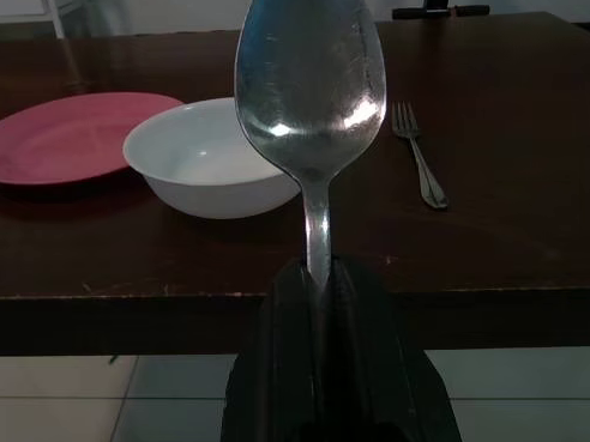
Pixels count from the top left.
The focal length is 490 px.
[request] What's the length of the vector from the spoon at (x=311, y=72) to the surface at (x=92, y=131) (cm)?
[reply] about 41.1 cm
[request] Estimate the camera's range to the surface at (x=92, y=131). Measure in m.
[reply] about 0.480 m
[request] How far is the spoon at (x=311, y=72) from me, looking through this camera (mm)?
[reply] about 128 mm
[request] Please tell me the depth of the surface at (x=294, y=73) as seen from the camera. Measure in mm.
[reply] about 128 mm
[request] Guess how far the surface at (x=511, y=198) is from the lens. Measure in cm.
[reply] about 36.9 cm
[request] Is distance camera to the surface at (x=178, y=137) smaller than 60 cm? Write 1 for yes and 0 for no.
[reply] 1
